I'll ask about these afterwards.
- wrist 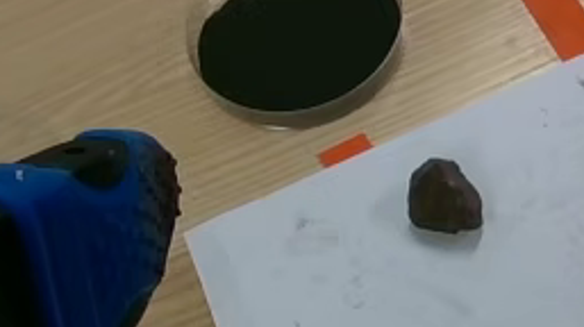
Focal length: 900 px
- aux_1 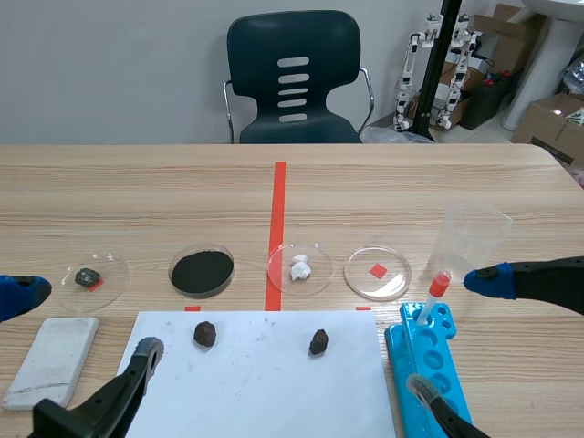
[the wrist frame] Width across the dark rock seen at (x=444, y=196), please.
2.6cm
